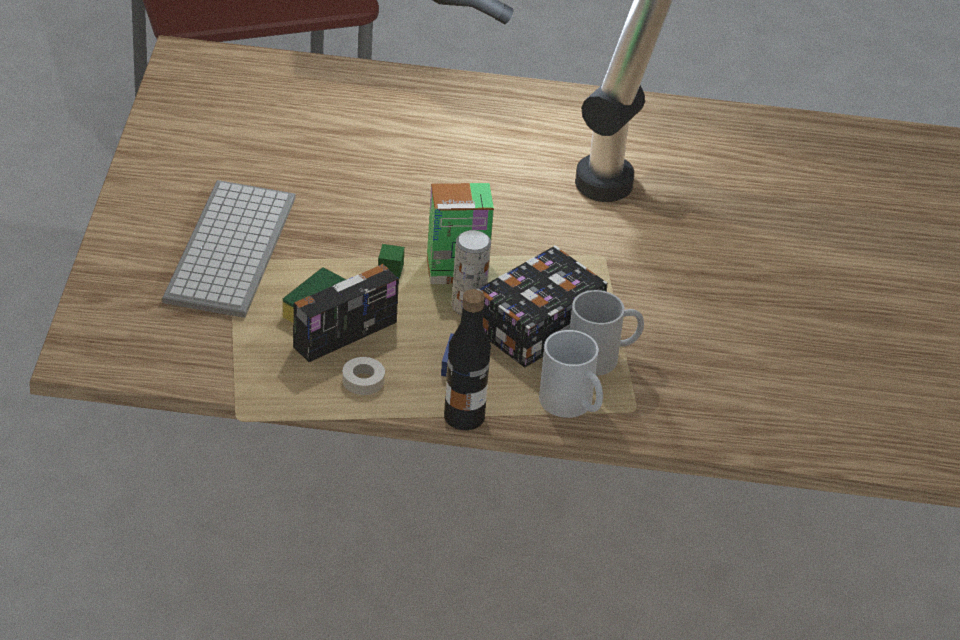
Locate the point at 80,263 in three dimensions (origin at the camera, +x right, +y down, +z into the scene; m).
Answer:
(-0.616, -0.087, 3.814)

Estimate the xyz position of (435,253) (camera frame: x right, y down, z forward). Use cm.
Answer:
(-6.8, -10.2, 378.5)

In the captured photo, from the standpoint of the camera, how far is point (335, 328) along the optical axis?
3.666m

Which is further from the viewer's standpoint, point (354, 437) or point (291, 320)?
point (354, 437)

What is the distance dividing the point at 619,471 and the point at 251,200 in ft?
3.197

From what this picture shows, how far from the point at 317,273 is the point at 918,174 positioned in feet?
3.450

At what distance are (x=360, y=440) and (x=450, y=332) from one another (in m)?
0.839

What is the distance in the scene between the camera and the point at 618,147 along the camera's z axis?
396.0 centimetres

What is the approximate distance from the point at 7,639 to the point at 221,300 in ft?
2.594

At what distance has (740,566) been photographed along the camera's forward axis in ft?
14.295

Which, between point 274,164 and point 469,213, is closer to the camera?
point 469,213

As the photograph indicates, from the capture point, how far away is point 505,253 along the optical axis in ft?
12.779

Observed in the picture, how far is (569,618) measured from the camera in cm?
424.0

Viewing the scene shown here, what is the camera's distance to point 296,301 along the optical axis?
3.718 metres

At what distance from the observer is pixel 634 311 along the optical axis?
3671mm

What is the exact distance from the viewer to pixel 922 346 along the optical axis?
149.10 inches

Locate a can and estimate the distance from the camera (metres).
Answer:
(470, 265), 3.700 metres

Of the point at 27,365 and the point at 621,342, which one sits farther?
the point at 27,365

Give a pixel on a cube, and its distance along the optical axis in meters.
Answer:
(392, 258), 3.811 meters
